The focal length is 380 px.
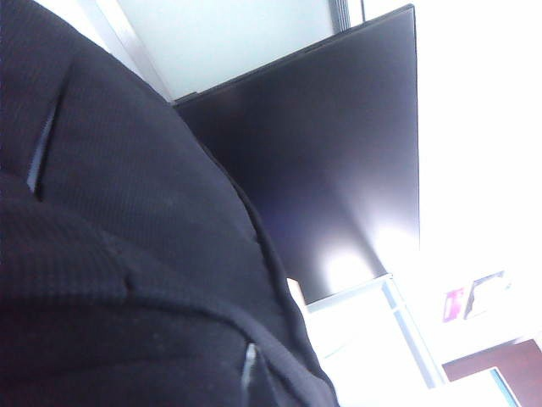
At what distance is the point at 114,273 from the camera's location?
95 mm

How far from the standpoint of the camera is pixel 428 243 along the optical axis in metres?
1.11

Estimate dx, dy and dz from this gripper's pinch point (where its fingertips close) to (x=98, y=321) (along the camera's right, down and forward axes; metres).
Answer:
(-0.032, -0.011, -0.007)

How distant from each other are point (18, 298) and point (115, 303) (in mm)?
20

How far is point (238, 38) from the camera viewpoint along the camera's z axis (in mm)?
512

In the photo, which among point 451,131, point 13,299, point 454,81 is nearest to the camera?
point 13,299

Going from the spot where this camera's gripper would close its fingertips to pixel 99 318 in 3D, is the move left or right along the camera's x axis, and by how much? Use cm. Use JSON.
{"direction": "left", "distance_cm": 3.2}

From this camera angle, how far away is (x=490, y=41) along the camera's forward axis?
0.63 meters

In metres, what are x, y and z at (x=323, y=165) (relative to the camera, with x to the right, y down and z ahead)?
(0.065, -0.055, 0.542)

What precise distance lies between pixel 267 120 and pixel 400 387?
588mm

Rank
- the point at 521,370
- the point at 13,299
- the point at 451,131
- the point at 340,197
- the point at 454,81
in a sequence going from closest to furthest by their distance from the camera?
the point at 13,299 < the point at 340,197 < the point at 454,81 < the point at 451,131 < the point at 521,370

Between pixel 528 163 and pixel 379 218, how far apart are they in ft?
1.67

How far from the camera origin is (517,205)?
1068 mm

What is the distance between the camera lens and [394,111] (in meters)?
0.50

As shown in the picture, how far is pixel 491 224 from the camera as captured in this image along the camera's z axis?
3.636ft

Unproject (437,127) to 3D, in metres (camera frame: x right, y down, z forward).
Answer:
(0.312, -0.151, 0.756)

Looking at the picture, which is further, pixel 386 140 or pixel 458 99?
pixel 458 99

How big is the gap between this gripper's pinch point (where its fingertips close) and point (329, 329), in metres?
0.92

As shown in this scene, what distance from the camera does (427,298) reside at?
55.46 inches

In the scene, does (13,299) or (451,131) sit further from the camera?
(451,131)

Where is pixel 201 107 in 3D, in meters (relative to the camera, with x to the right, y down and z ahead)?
(-0.085, -0.108, 0.428)

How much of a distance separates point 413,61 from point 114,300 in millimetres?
451

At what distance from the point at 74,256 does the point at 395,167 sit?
1.790 ft

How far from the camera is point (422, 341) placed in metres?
0.87

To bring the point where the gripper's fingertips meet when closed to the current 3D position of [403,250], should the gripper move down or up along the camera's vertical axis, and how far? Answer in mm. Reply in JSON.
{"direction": "down", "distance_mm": 55}

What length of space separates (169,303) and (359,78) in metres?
0.41

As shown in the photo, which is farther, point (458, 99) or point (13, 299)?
point (458, 99)
